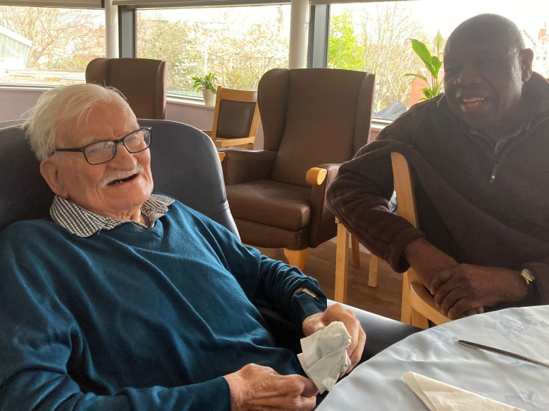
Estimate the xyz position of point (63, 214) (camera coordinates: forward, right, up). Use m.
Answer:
(1.11, -0.42, -0.02)

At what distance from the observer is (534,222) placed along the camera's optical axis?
4.87ft

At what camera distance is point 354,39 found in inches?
163

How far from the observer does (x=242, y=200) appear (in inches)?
108

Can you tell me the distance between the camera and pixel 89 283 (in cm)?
104

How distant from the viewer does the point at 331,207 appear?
5.68 ft

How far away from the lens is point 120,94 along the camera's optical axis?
1311mm

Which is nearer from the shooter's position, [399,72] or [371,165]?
[371,165]

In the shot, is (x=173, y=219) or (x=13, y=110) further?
(x=13, y=110)

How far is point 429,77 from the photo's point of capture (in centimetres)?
367

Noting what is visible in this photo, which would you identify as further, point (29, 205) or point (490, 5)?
point (490, 5)

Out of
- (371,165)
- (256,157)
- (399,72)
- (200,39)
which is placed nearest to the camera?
(371,165)

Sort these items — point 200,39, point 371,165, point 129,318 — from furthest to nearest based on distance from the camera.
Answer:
point 200,39, point 371,165, point 129,318

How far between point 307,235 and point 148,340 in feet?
5.48

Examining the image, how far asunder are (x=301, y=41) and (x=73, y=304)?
3.52 meters

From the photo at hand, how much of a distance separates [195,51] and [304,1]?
146 centimetres

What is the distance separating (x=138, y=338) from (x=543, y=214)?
107 centimetres

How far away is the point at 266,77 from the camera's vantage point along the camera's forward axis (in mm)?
3357

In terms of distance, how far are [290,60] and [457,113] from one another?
113 inches

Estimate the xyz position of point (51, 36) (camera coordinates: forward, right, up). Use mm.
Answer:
(5912, -2352, 1776)

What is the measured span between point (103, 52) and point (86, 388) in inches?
219

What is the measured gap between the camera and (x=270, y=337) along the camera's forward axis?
1.25m

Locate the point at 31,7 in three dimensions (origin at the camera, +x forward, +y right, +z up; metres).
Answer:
(5.82, -2.52, 2.06)
